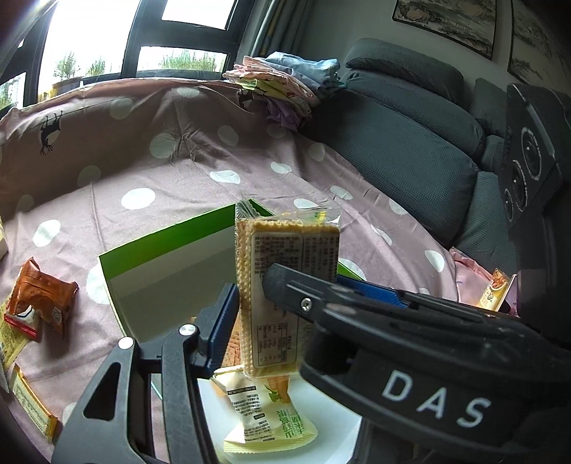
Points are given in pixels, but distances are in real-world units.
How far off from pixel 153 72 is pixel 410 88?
1.292 metres

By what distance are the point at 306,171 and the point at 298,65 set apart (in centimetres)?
43.0

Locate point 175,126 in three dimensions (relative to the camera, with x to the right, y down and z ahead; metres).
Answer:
(-0.276, -0.265, 0.448)

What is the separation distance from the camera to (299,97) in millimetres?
649

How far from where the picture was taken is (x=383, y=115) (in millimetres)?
657

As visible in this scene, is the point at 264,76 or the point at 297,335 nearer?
the point at 297,335

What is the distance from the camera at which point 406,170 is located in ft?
1.944

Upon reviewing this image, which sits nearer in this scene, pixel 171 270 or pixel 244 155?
pixel 171 270

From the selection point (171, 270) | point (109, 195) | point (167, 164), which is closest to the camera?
point (171, 270)

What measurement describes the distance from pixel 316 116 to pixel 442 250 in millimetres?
636

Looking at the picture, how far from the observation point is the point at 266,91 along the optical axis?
59.5 cm

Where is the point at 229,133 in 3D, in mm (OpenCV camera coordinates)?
(-161, -280, 555)

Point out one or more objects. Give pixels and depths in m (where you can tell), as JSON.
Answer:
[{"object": "yellow snack packet", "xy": [267, 413], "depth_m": 0.121}, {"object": "grey sofa", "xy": [410, 118], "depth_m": 0.642}, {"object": "clear-wrapped cracker pack", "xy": [277, 324]}, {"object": "green-rimmed white box", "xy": [160, 257], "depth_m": 0.209}, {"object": "pink dotted cloth", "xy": [178, 186], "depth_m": 0.383}, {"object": "yellow bar", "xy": [31, 406]}]

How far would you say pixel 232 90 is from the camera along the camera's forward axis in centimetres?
55.7

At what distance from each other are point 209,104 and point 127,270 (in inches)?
20.12

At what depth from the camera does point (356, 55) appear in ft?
2.311

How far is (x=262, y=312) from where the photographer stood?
0.112 m

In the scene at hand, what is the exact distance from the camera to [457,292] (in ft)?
1.281
